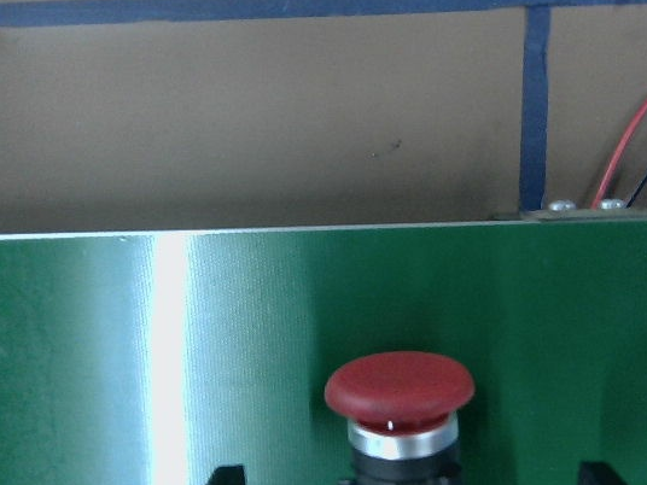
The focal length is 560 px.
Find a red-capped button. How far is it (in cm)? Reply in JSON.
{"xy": [403, 391], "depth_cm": 15.0}
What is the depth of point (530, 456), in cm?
17.2
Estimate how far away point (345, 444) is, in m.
0.18
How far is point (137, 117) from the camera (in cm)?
23.9
